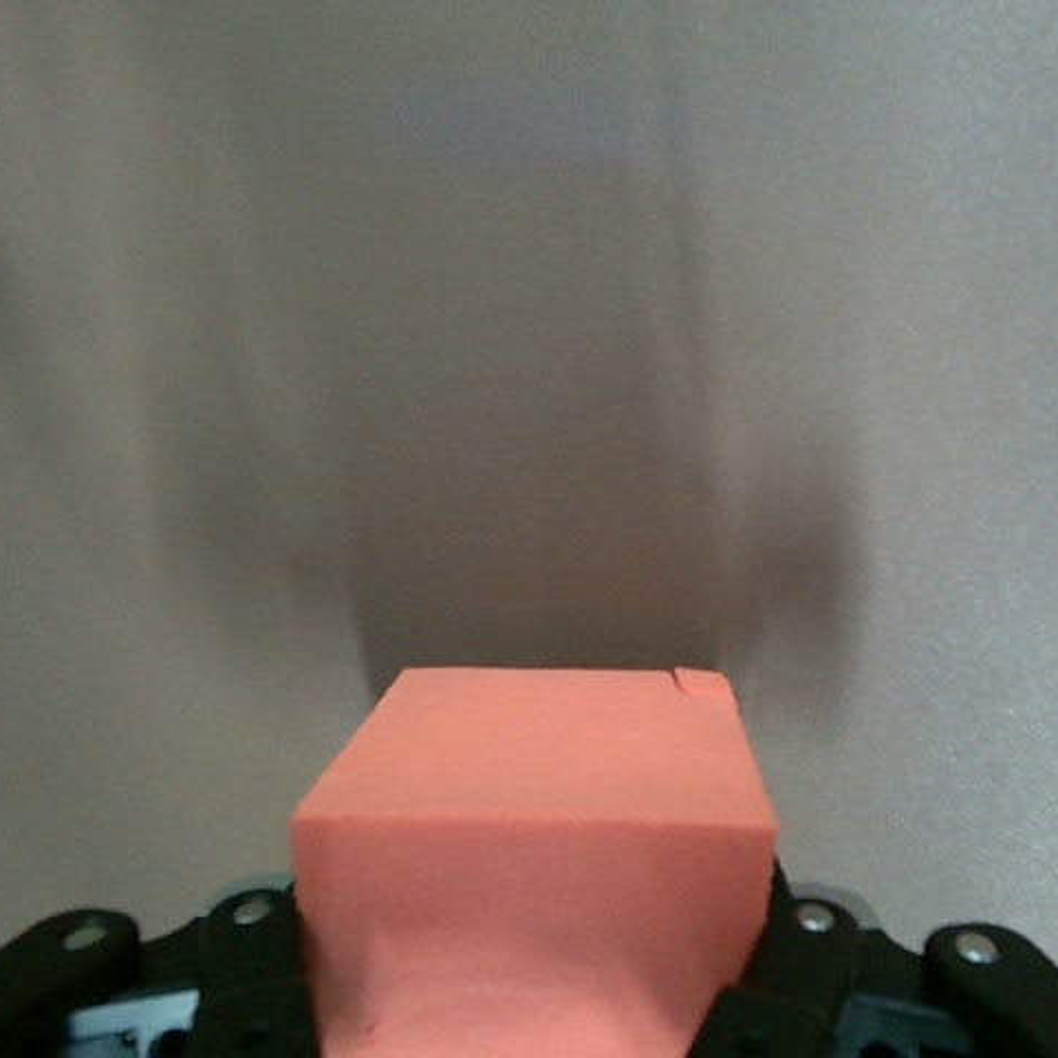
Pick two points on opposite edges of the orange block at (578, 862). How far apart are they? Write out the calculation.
True span ≈ 6.0 cm
Opposite edges: (294, 862), (772, 862)
Span in the image = 772 − 294 = 478 px
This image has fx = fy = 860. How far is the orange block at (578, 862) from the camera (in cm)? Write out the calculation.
Distance from the camera = focal length × true span ÷ span in the image = 860 × 6.0 ÷ 478 = 10.8 cm
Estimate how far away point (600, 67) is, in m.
0.156
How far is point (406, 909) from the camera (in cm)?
10.9
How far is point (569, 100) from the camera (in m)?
0.158
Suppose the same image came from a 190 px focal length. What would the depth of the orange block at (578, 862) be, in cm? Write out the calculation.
Distance from the camera = focal length × true span ÷ span in the image = 190 × 6.0 ÷ 478 = 2.4 cm
